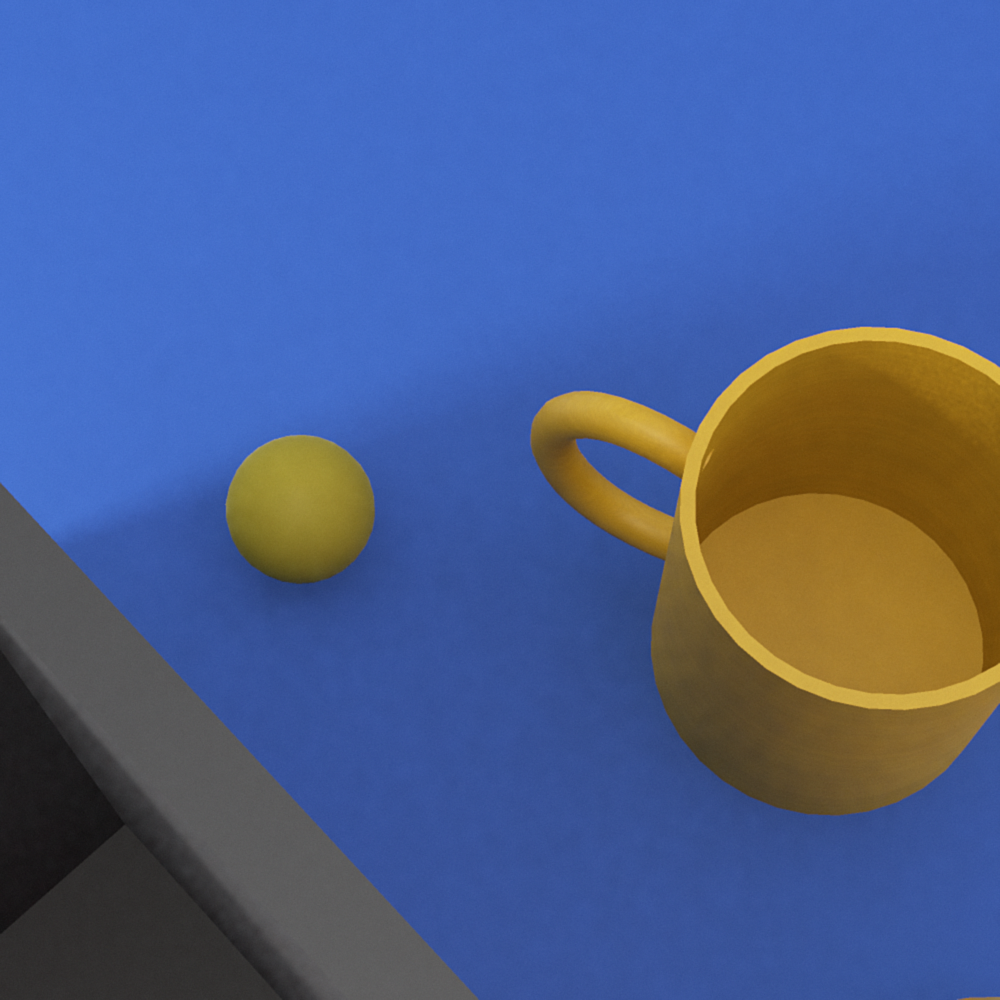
(1) Estimate the distance between the camera and the ball at pixel (300, 509). I need it in centimeters. Just the number.
Solution: 51.5
(2) depth from camera for the mug at pixel (816, 561)
I need it in centimeters. Just the number.
Solution: 54.2
(3) In three-dimensional space, how far apart are the mug at pixel (816, 561) and the ball at pixel (300, 509) in centimeters? Just the number.
Solution: 12.3
(4) When you look at this picture and think about how far things are from the camera, which would you say is nearer, the surface at (279, 535) or the surface at (42, 573)?
Solution: surface at (42, 573)
(5) How far is the surface at (17, 478) from me, looking through this camera in centimeters? Just the number.
Solution: 55.3
(6) Camera-to-surface at (349, 644) range in centimeters? Just the number.
Solution: 53.9
(7) Find the depth of the surface at (813, 484). I need it in centimeters. Just the number.
Solution: 54.2
(8) The surface at (748, 762) closer than 100 cm to the lens?
Solution: yes
